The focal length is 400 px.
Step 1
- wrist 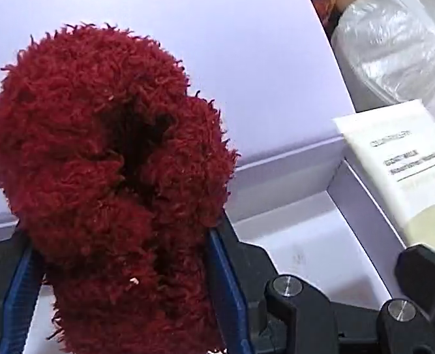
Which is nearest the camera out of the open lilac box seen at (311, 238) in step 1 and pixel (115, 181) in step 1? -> Pixel (115, 181) in step 1.
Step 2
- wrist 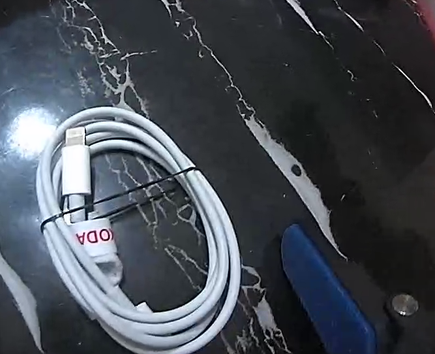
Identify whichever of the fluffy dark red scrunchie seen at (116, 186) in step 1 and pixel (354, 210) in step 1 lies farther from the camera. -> Pixel (354, 210) in step 1.
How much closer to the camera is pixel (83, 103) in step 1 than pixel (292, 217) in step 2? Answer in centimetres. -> 5.1 centimetres.
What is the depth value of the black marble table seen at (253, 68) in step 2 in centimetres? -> Around 15.4 centimetres.
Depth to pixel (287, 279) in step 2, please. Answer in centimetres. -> Around 12.6 centimetres.
